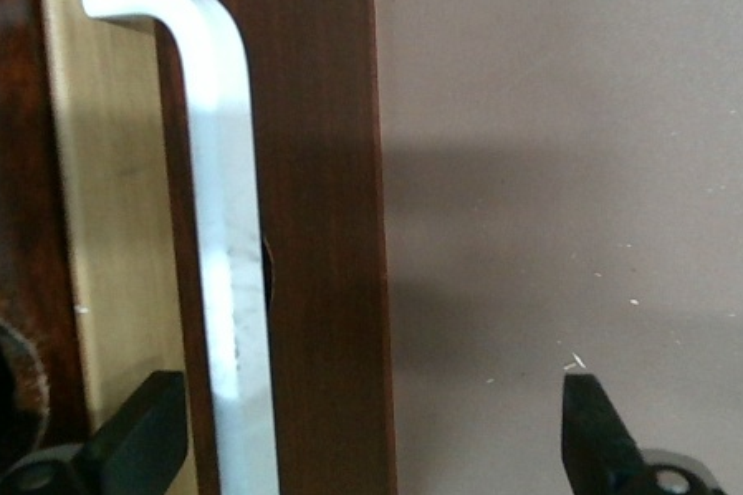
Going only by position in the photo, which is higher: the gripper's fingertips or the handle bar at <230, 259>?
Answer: the handle bar at <230, 259>
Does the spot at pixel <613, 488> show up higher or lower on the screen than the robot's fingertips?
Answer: lower
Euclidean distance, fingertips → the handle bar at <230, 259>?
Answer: 6.1 cm
